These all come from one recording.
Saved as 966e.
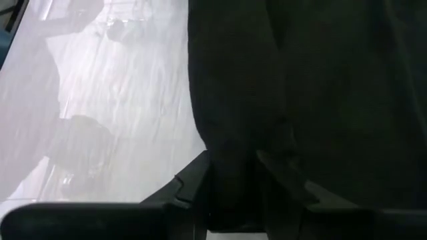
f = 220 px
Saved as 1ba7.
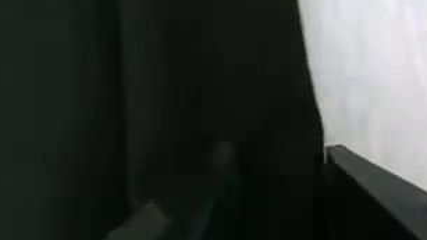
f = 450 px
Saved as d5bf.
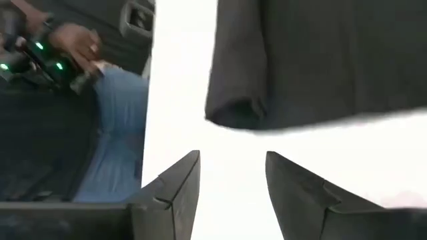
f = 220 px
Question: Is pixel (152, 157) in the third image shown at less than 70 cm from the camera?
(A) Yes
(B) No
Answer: (A)

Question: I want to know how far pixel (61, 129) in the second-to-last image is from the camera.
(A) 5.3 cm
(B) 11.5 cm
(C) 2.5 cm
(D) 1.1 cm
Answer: (B)

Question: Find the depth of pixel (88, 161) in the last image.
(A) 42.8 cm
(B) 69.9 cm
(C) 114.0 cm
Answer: (B)

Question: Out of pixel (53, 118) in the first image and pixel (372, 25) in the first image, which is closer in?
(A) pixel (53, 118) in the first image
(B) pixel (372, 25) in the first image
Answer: (B)

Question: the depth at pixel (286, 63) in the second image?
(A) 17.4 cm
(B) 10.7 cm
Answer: (B)

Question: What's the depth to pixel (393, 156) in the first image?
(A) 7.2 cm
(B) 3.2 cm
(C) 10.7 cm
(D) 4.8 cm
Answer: (C)

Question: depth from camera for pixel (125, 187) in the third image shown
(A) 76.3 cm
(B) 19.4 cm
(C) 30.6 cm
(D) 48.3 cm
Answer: (A)

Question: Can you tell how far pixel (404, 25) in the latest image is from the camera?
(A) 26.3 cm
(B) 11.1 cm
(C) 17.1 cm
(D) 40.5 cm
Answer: (B)

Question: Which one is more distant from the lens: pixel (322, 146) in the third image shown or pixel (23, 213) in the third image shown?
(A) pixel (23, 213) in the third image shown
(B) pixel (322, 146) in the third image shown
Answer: (B)

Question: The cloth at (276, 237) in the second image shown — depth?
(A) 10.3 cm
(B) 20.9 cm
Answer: (A)

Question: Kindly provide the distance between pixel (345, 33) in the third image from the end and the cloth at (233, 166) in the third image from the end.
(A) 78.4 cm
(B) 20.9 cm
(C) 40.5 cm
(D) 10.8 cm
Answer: (D)

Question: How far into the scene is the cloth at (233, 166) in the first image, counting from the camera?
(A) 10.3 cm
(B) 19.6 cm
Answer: (A)

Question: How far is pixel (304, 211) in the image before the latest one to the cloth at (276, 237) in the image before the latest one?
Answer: 0.9 cm

